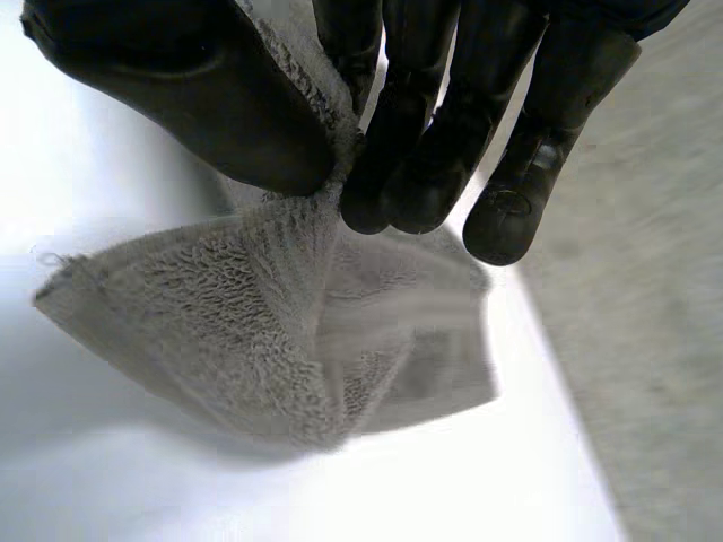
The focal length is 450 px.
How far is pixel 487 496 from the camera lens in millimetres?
359

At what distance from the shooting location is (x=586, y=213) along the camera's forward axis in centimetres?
58.3

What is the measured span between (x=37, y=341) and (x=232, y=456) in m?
0.10

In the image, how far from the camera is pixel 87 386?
17.7 cm

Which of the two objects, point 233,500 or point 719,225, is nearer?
point 233,500

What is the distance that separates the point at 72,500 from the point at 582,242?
1.964 ft

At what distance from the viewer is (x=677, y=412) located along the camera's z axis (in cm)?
52.9

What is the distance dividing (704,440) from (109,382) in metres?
0.63

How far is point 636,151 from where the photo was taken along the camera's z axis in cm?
54.6

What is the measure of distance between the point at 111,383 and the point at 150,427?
25 millimetres

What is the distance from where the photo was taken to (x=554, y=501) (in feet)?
1.47

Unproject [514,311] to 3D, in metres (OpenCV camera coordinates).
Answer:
(0.200, 0.056, 0.567)

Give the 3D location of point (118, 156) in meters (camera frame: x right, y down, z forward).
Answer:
(-0.121, -0.056, 0.223)

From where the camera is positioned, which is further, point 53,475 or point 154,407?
point 154,407

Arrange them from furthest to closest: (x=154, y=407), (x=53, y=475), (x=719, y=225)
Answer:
(x=719, y=225) → (x=154, y=407) → (x=53, y=475)

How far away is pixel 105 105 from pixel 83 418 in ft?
0.51

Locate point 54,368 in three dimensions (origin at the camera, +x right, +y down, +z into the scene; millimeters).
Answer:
(-118, 39, 171)

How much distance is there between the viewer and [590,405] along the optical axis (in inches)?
23.16

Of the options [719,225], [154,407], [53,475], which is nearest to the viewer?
[53,475]

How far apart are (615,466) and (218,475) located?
568 millimetres

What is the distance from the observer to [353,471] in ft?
0.86

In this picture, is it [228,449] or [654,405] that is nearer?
[228,449]

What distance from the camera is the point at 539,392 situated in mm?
528
